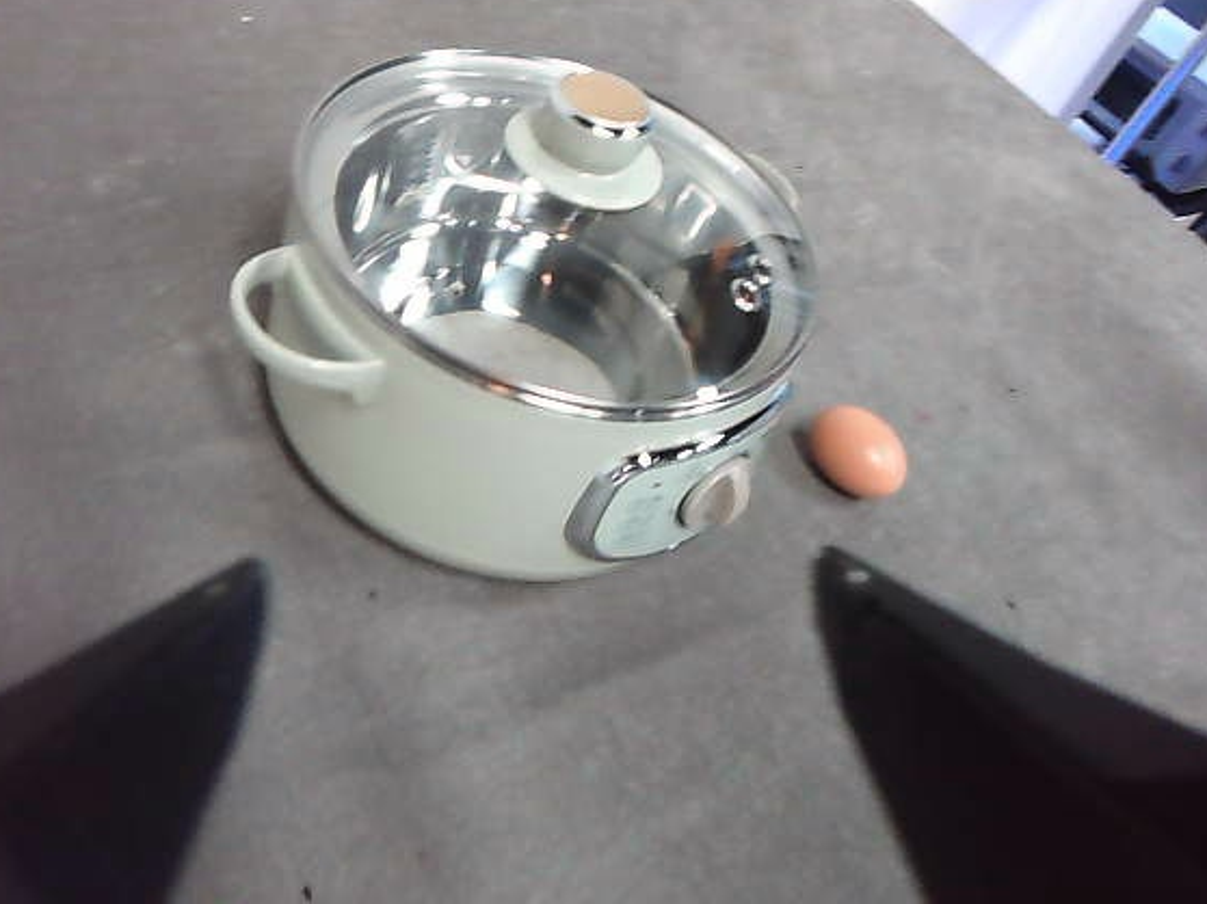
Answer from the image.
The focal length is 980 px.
Input: If the photo were cut vertically halfway between the egg near (x=855, y=448) and the lid, would the lid be on the left or right piece?
1: right
2: left
Output: 2: left
Input: After turning the image a quarter turn clockwise, would the lid sit below or above the egg near (x=855, y=448)?
1: above
2: below
Output: 1: above
Input: If the photo were a map with north at the top, would the lid be south of the egg near (x=855, y=448)?
1: yes
2: no
Output: 2: no
